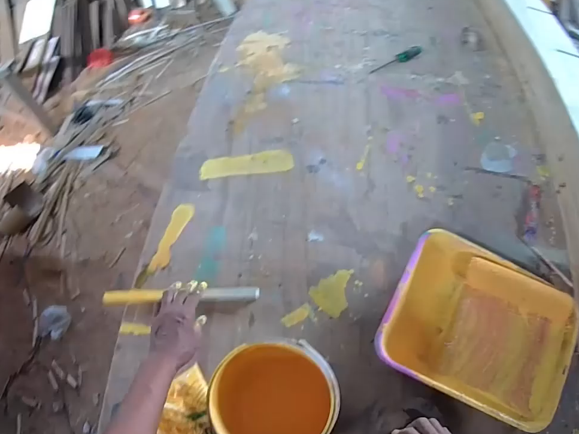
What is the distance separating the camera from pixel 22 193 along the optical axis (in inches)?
79.91

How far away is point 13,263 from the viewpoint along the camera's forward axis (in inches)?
71.02

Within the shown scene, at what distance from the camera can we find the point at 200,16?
276.5 cm

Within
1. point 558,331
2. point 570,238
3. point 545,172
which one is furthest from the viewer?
point 545,172

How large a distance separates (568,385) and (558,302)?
18.5 cm

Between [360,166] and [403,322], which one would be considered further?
[360,166]

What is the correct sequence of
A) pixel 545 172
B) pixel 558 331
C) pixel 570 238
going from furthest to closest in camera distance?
1. pixel 545 172
2. pixel 570 238
3. pixel 558 331

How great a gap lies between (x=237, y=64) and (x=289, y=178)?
510 mm

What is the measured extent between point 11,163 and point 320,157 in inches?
104.96

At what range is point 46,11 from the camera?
95.49 inches

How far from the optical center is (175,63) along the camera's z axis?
2402 millimetres

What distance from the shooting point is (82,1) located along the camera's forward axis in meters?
2.542

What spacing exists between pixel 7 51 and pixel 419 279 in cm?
410.1

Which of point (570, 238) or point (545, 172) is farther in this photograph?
point (545, 172)

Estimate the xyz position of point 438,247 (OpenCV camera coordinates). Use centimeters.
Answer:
(29.7, 5.3, 69.1)

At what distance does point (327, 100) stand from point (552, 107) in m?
0.639

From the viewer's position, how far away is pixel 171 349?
1.723ft

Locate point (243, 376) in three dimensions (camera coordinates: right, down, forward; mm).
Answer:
(-76, 265, 571)

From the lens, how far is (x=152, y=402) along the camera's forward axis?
431mm

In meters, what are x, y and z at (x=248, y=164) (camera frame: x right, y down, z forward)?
(-0.099, -0.128, 0.889)

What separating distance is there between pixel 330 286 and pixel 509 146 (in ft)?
2.036

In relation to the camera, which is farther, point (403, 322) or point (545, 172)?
point (545, 172)

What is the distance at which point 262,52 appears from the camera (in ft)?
3.719
